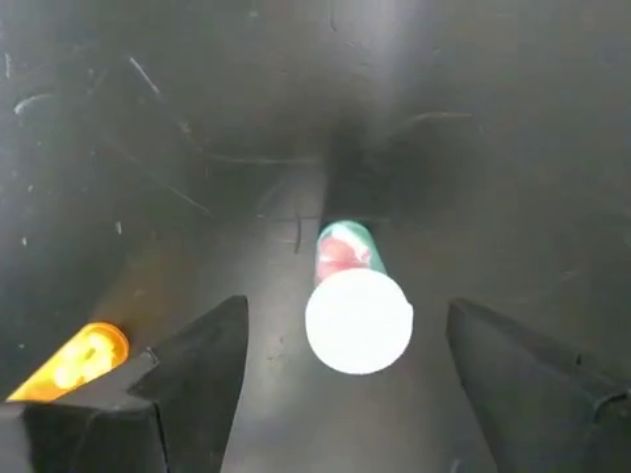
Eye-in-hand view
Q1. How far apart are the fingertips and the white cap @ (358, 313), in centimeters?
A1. 0.9

